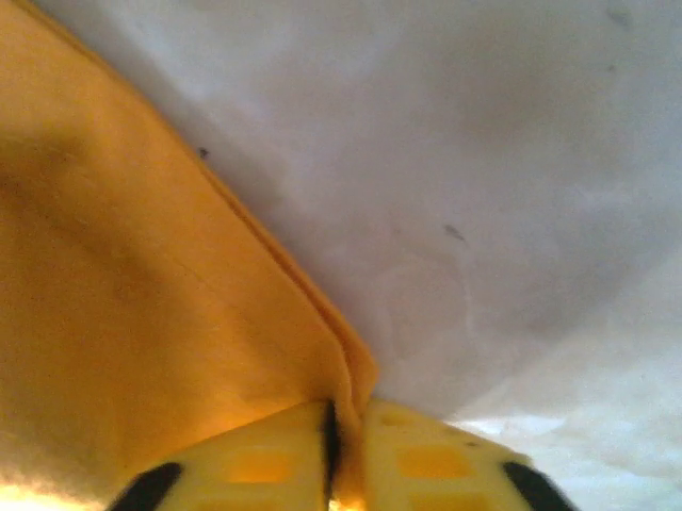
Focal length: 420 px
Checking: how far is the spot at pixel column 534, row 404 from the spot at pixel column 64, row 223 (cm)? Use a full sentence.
Measured in 3D, the distance from the spot at pixel column 534, row 404 to the spot at pixel column 64, row 223 is 10.4 centimetres.

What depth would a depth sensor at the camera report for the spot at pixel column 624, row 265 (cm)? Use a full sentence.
The spot at pixel column 624, row 265 is at a depth of 7.4 centimetres.

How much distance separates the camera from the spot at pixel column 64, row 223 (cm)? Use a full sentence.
The distance from the camera to the spot at pixel column 64, row 223 is 7.7 centimetres.

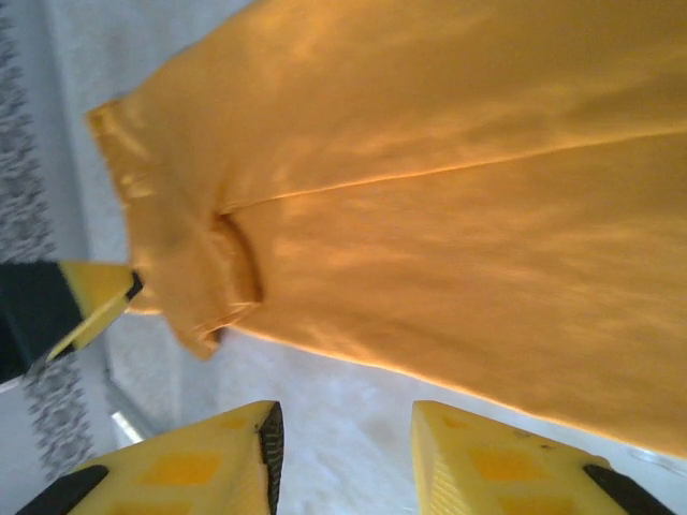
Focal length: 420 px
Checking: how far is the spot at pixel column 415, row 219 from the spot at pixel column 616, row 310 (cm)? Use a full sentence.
Measured in 3D, the distance from the spot at pixel column 415, row 219 to the spot at pixel column 616, row 310 is 8.5 centimetres.

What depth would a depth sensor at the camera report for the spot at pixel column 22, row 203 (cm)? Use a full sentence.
The spot at pixel column 22, row 203 is at a depth of 57.4 centimetres.

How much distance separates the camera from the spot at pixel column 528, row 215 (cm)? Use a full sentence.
The distance from the camera to the spot at pixel column 528, row 215 is 15.4 centimetres.

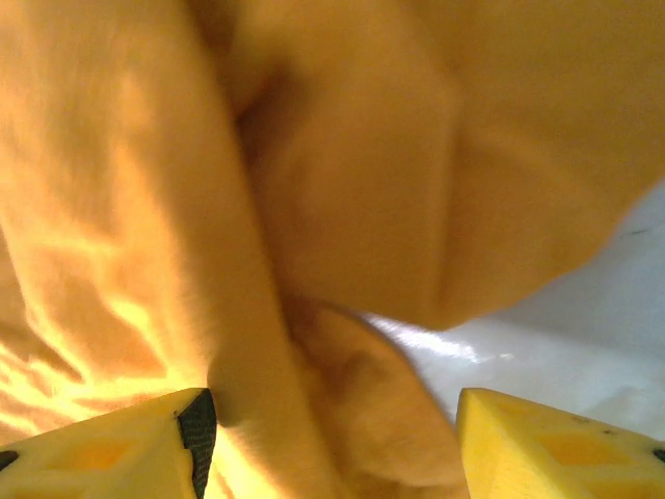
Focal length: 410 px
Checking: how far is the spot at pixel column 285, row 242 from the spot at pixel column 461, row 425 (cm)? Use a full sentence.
Measured in 3D, the distance from the spot at pixel column 285, row 242 to the spot at pixel column 461, row 425 is 6.2 centimetres.

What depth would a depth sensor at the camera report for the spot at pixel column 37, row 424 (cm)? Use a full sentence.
The spot at pixel column 37, row 424 is at a depth of 16.5 centimetres.

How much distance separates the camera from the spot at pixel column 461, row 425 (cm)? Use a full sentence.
The distance from the camera to the spot at pixel column 461, row 425 is 9.1 centimetres.

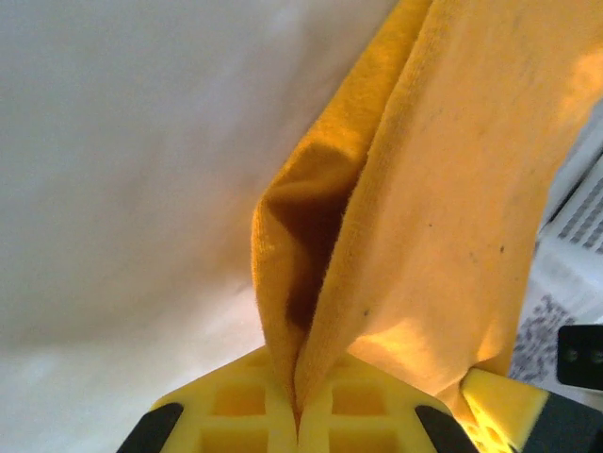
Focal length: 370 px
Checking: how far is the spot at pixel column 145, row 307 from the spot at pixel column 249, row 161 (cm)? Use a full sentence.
Measured in 3D, the distance from the spot at pixel column 145, row 307 to the spot at pixel column 249, row 161 is 4.1 centimetres.

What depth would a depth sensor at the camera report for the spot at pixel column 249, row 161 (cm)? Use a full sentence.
The spot at pixel column 249, row 161 is at a depth of 8.4 centimetres.

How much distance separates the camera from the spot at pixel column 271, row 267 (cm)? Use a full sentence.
The distance from the camera to the spot at pixel column 271, row 267 is 8.5 centimetres.

